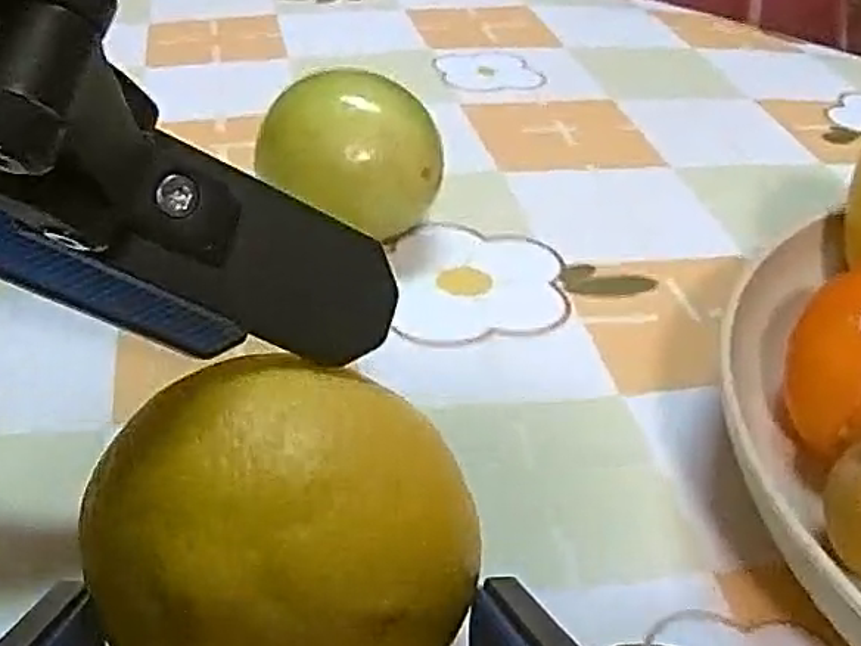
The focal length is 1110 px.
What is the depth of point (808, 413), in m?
0.19
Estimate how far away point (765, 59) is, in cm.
40.1
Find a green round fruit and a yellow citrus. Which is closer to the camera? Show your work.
Green round fruit: pixel (350, 140), depth ≈ 26.4 cm
Yellow citrus: pixel (276, 527), depth ≈ 12.4 cm
Comparison: 12.4 < 26.4
Answer: yellow citrus
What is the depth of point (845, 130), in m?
0.34
